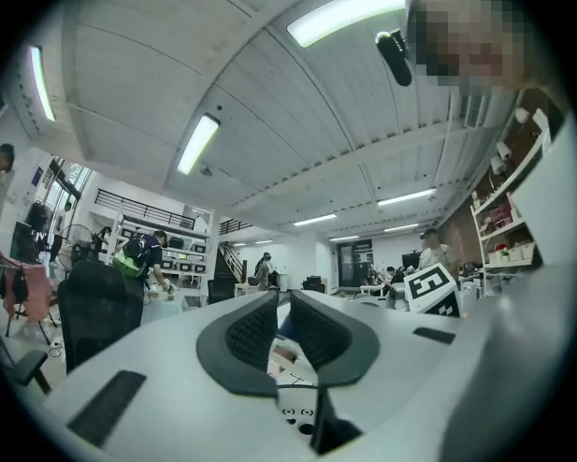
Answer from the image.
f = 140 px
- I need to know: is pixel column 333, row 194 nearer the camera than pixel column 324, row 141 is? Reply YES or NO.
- NO
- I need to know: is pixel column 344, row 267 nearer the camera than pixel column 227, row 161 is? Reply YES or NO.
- NO
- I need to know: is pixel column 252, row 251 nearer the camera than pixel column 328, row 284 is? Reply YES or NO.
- NO
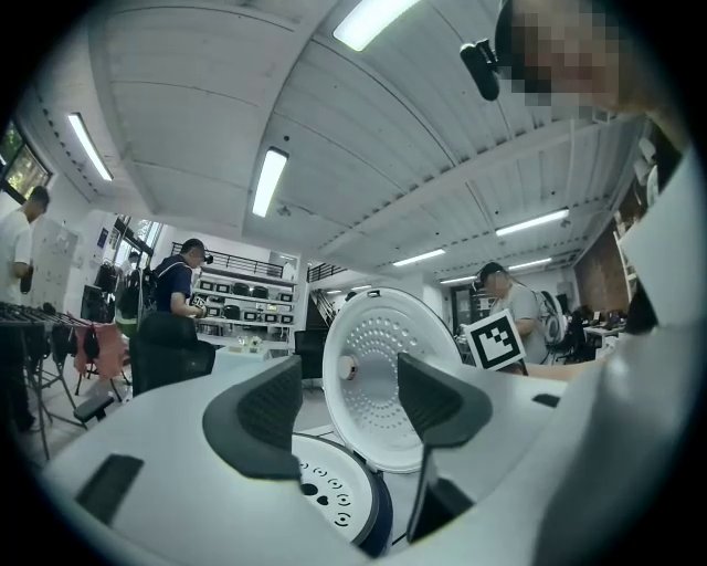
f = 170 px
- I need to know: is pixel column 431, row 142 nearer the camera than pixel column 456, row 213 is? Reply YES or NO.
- YES
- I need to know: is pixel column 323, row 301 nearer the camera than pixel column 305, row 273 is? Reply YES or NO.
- NO
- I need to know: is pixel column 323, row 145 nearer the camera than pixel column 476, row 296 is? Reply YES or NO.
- YES
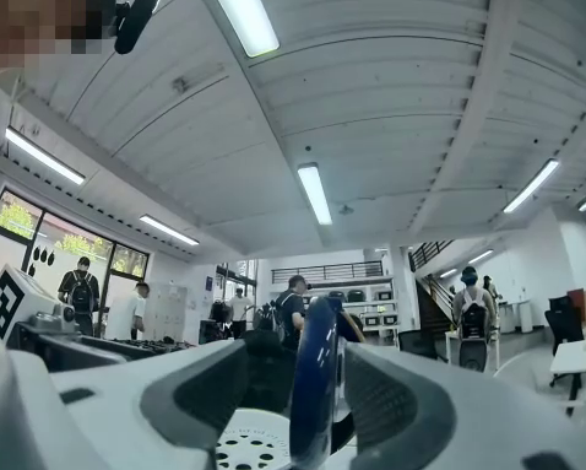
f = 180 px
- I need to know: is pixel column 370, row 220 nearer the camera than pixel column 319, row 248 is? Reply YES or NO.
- YES
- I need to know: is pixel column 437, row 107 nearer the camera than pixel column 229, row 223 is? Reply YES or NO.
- YES
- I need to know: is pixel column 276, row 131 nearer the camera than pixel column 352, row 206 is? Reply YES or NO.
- YES
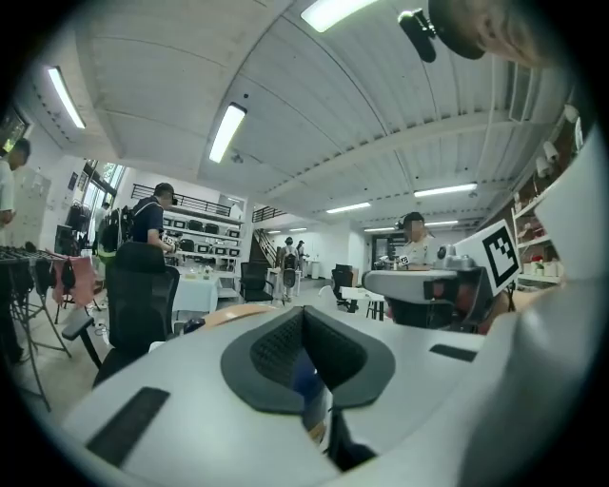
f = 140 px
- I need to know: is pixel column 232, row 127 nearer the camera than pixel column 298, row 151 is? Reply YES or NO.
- YES
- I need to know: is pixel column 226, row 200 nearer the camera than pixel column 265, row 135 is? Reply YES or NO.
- NO
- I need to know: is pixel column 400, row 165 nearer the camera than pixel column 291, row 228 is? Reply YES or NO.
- YES
